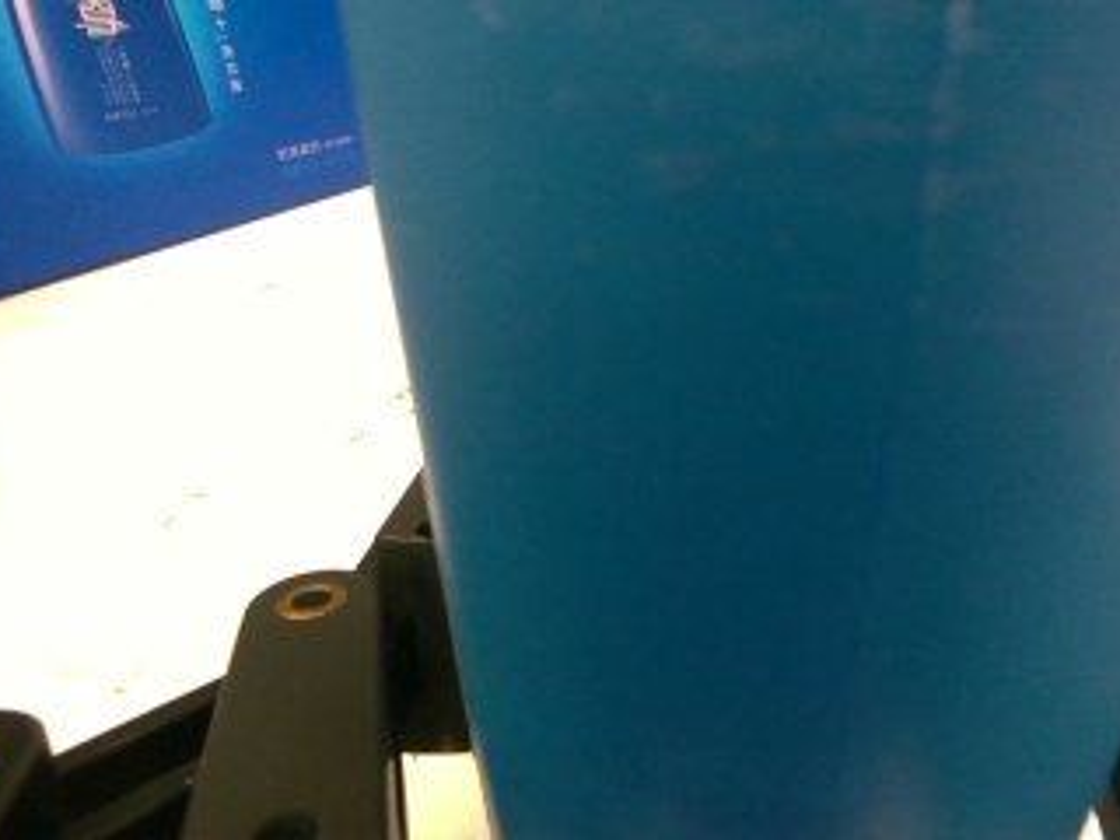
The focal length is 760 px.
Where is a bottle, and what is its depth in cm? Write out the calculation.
Position in the image: (120, 96)
Edge pixels: (37, 88), (184, 42)
Span in the image = sqrt((184 - 37)^2 + (88 - 42)^2) = 154 px
Actual span ≈ 6.1 cm
Distance from the camera = focal length * actual span / span in the image = 760 * 6.1 / 154 = 30.1 cm
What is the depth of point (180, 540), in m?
0.18
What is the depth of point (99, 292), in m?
0.31
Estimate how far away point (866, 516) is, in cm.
4.6
